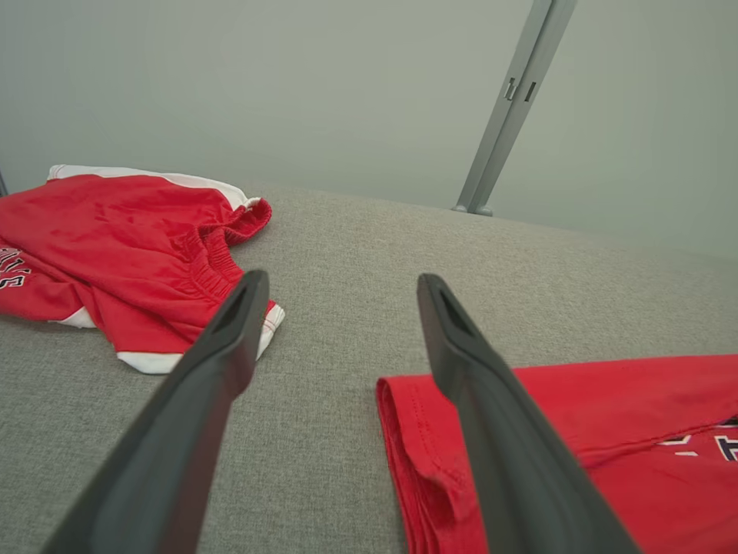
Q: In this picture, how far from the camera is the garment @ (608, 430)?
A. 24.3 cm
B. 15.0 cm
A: A. 24.3 cm
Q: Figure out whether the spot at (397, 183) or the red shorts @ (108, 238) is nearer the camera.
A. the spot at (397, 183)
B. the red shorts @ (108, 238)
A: B. the red shorts @ (108, 238)
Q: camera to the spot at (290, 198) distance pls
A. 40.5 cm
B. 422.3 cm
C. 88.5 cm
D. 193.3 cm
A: A. 40.5 cm
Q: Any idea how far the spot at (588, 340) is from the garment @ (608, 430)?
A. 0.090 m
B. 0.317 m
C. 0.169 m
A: A. 0.090 m
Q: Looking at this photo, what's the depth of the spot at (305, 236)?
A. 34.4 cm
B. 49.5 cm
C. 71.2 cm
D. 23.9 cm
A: A. 34.4 cm
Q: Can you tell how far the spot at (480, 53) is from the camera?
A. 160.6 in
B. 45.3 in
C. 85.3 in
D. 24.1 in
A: D. 24.1 in
